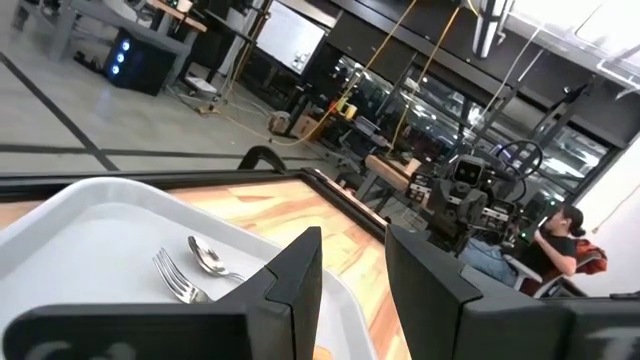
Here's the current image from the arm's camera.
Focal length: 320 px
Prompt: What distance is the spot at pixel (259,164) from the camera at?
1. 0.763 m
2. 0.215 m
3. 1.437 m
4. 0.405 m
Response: 1

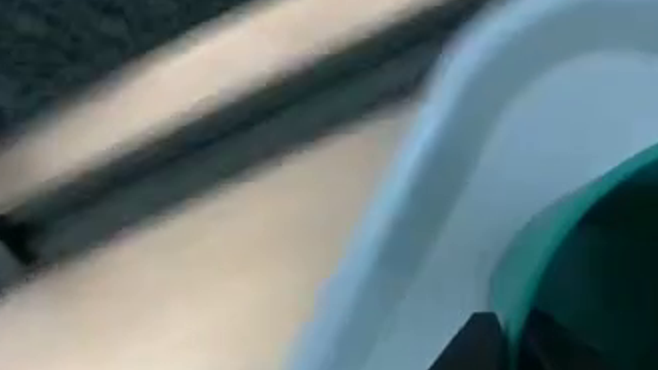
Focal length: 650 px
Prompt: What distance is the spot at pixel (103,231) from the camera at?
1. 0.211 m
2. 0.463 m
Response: 1

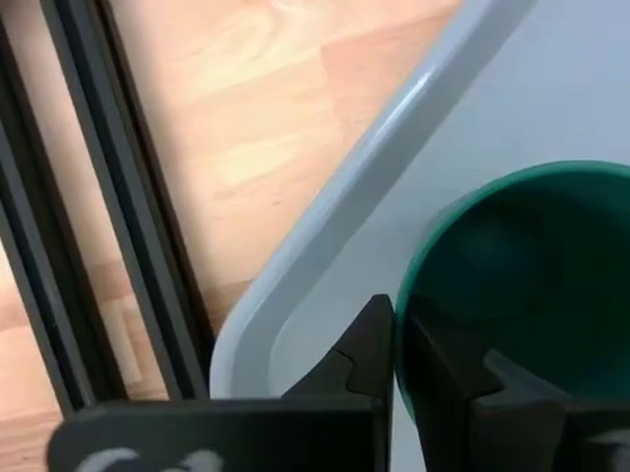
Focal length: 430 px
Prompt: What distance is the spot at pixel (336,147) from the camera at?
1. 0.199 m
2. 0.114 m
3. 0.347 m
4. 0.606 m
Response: 1

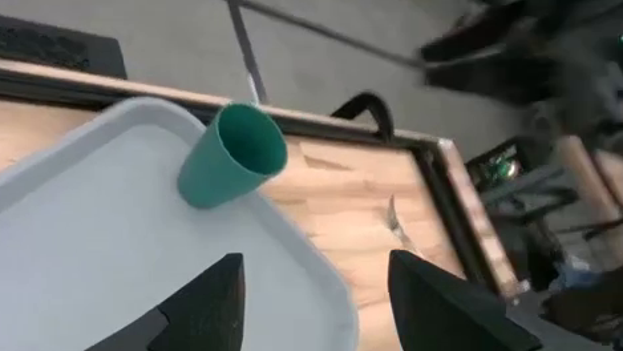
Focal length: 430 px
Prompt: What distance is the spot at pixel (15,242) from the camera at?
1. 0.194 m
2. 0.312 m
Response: 2

